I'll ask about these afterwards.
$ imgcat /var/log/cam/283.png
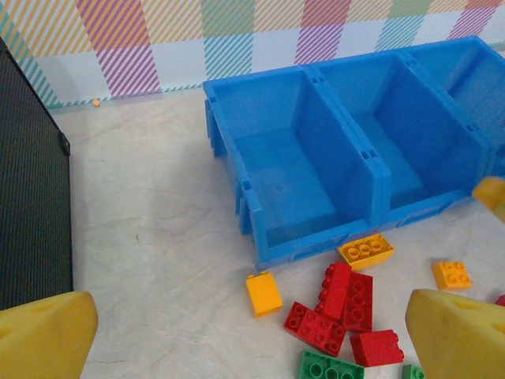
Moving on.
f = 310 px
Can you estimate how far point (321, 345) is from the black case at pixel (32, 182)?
34.5 centimetres
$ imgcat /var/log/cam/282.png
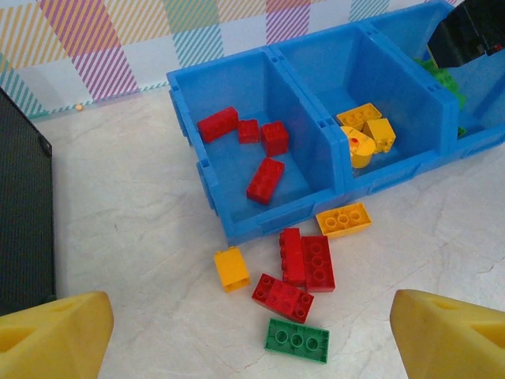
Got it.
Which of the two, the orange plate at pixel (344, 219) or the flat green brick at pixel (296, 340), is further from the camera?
the orange plate
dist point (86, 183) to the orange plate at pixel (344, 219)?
37.8 centimetres
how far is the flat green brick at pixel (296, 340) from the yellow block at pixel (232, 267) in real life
10.2 centimetres
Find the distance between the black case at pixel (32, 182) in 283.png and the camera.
31.0 centimetres
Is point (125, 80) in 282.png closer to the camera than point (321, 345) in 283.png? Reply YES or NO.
NO
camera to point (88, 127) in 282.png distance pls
53.1 centimetres
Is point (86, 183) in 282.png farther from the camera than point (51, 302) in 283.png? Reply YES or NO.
YES
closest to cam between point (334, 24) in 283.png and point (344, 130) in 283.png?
point (344, 130) in 283.png
